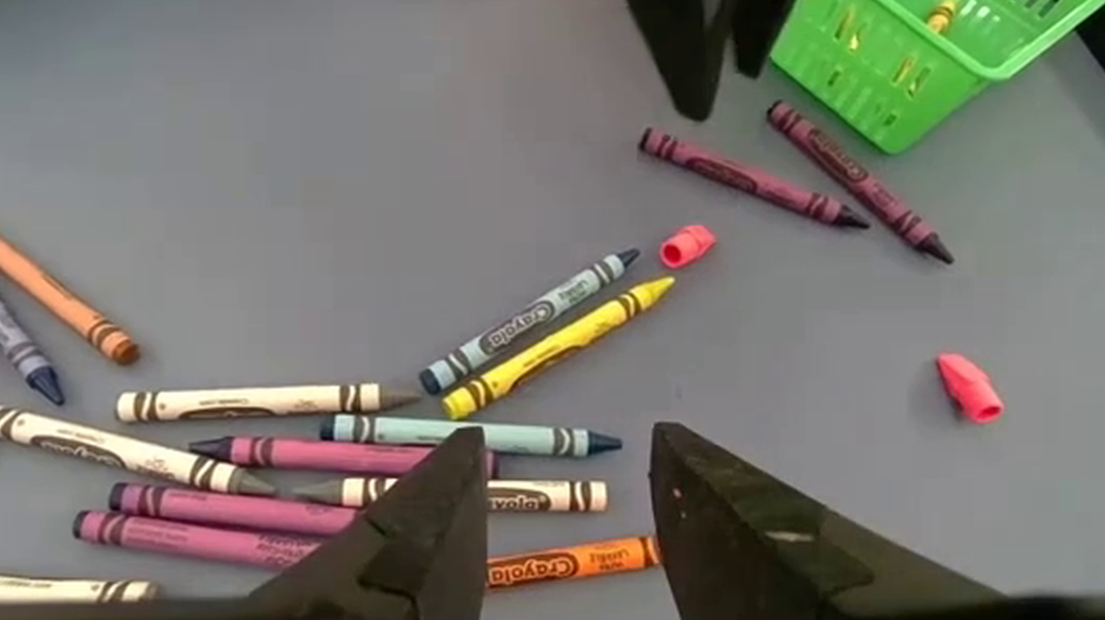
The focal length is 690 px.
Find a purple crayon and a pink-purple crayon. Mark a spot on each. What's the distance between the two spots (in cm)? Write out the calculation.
Purple crayon: pixel (793, 127), depth ≈ 27.4 cm
Pink-purple crayon: pixel (167, 502), depth ≈ 19.1 cm
Offset across the image ≈ 24.9 cm
Depth offset = 27.4 - 19.1 = 8.3 cm
Total distance = sqrt(offset across the image^2 + depth offset^2) = sqrt(24.9^2 + 8.3^2) = 26.2 cm
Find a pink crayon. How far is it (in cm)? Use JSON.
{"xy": [251, 450], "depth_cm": 20.0}
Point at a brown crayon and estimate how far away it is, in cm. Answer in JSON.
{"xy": [106, 338], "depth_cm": 21.1}
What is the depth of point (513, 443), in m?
0.210
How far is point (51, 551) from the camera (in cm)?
18.9
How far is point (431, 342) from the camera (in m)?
0.226
